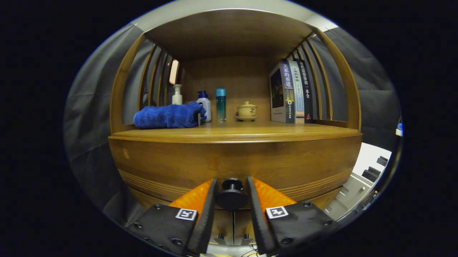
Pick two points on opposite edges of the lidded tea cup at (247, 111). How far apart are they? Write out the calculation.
Actual size ≈ 7.4 cm
Endpoints: (237, 111), (256, 111)
Size in pixels = 256 - 237 = 19 px
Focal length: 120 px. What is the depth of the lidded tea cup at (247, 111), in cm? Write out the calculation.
Distance = focal length × actual size / size in pixels = 120 × 7.4 / 19 = 46.7 cm
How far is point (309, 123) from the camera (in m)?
0.31
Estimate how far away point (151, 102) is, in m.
0.34
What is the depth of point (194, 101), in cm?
52.2
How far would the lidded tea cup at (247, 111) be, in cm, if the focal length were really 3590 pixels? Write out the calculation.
Distance = focal length × actual size / size in pixels = 3590 × 7.4 / 19 = 1398.2 cm
